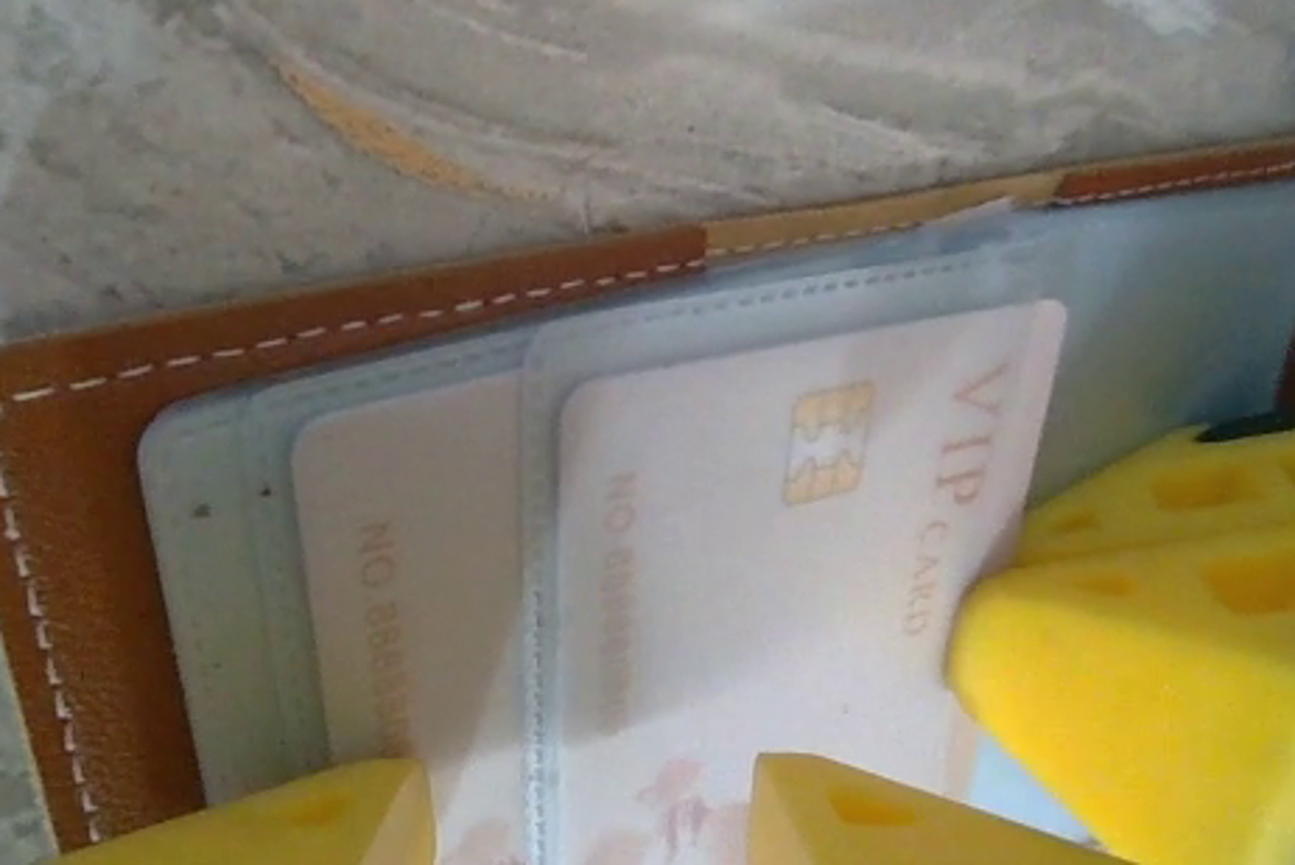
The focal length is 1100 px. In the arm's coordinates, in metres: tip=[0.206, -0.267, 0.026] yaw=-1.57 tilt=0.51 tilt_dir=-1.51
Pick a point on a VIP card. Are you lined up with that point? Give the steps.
VIP card: at (588, 852)
Where the gripper would land: (540, 755)
Gap right in the picture ~ 0.004 m
Gap up in the picture ~ -0.015 m
Picture right, in the arm's axes = (cos(yaw), sin(yaw)) = (cos(-1.57), sin(-1.57)) = (0.001, -1.000)
Picture up, in the arm's axes = (-sin(yaw), cos(yaw)) = (1.000, 0.001)
Move = gap right * picture right + gap up * picture up = 0.004 * (0.001, -1.000) + (-0.015) * (1.000, 0.001) = (-0.015, -0.004) m
New position = tip + move = (0.206, -0.267) + (-0.015, -0.004) = (0.191, -0.271) m
Distance to move = sqrt((-0.015)**2 + (-0.004)**2) = 0.016 m
Lined up (within 0.02 m)? 0.016 < 0.02, so yes
